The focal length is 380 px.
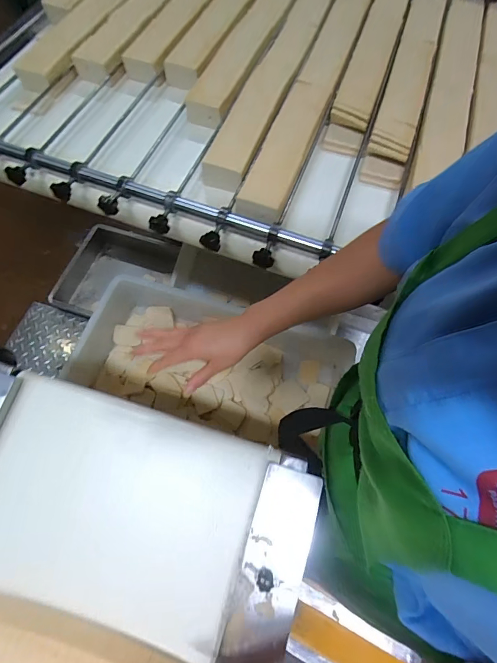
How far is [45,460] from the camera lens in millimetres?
595

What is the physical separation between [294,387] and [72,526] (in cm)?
61.0

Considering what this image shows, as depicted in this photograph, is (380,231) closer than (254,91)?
Yes

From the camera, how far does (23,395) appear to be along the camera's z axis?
1.973 ft

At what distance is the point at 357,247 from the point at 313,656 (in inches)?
50.05

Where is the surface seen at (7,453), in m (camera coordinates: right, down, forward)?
(-0.364, 0.183, 0.588)

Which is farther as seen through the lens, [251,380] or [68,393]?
[251,380]

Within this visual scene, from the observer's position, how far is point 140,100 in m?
0.821

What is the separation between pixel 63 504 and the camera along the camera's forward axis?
58.5cm

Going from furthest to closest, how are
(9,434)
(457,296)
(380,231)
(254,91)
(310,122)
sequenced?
(254,91) → (310,122) → (9,434) → (380,231) → (457,296)

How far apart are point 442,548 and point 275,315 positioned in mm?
308

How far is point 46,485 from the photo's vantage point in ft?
1.931

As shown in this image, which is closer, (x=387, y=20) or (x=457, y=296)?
(x=457, y=296)

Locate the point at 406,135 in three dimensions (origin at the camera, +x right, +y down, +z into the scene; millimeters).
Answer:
(294, -364, 696)

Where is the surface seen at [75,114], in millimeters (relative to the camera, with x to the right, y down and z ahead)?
(-382, -477, 834)

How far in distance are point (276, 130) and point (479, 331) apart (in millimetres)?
626

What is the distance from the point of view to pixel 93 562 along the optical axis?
0.559 m

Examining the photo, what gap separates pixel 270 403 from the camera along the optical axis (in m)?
1.007

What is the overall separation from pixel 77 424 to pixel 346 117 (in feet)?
2.501

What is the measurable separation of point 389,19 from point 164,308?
898 millimetres

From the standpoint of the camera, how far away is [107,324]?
1.048 m

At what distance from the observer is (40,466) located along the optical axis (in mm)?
593

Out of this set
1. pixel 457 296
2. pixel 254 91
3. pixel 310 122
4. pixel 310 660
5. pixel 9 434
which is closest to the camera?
pixel 457 296
